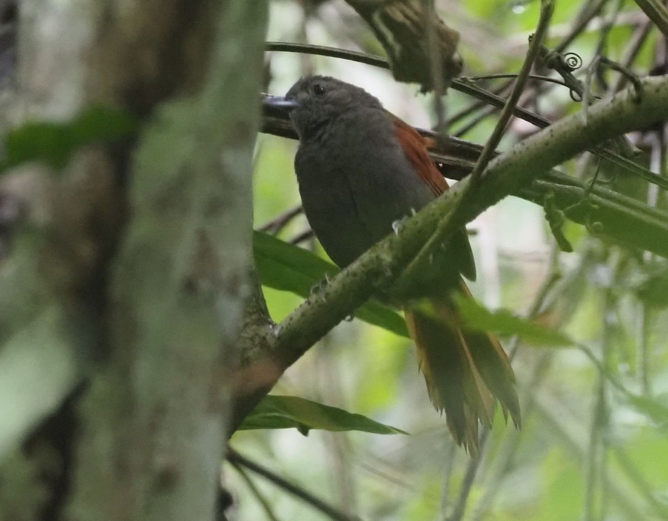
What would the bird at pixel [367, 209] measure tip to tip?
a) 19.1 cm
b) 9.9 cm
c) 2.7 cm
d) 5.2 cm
a) 19.1 cm
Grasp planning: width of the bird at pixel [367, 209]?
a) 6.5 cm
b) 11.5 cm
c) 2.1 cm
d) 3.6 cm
a) 6.5 cm
